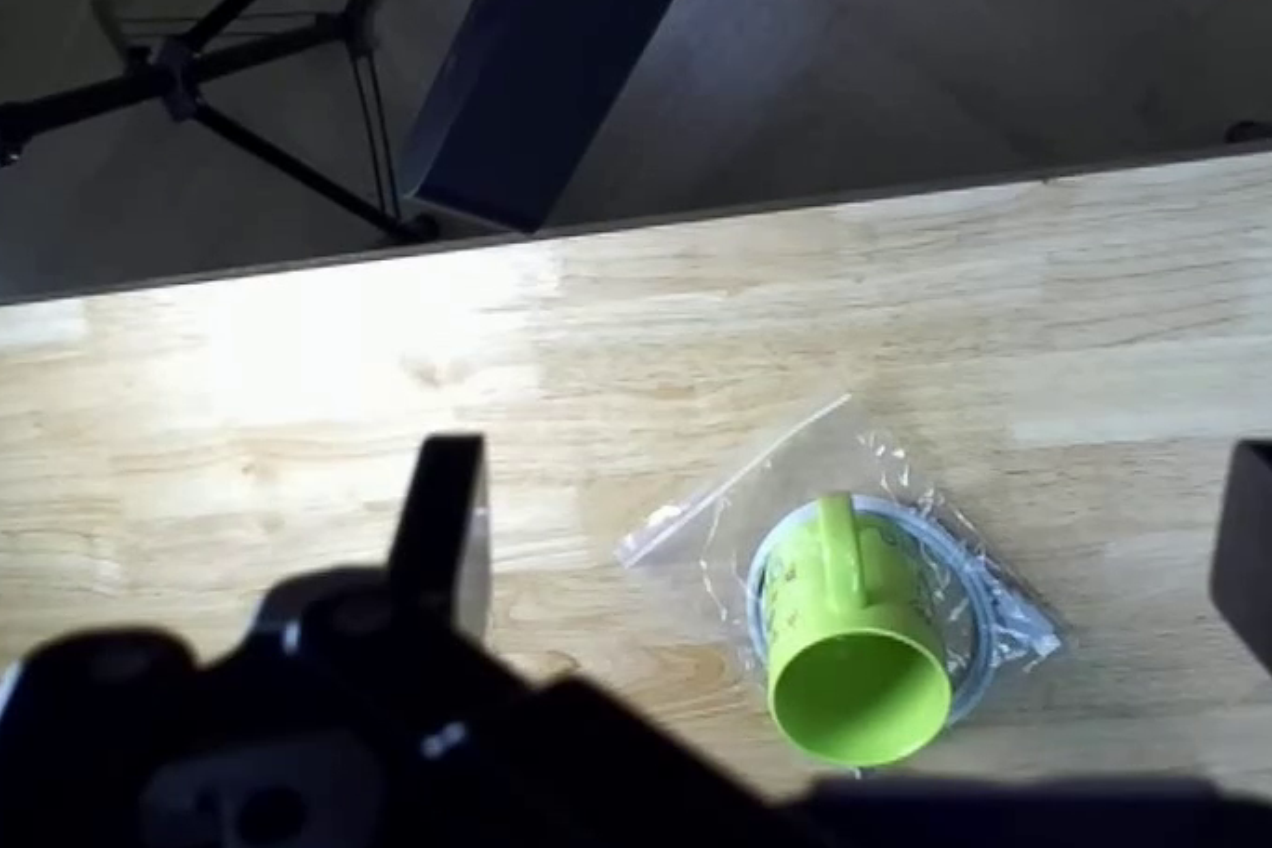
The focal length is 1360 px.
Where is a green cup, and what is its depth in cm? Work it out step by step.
Position in the image: (860, 692)
Endpoints: (810, 506), (878, 765)
Span in pixels = √((878 - 810)² + (765 - 506)²) = 268 px
Actual span ≈ 13.1 cm
Distance = focal length · actual span / span in pixels = 1360 · 13.1 / 268 = 66.5 cm
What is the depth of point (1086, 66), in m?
1.31
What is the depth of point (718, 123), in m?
1.39
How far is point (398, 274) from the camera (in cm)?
73.4
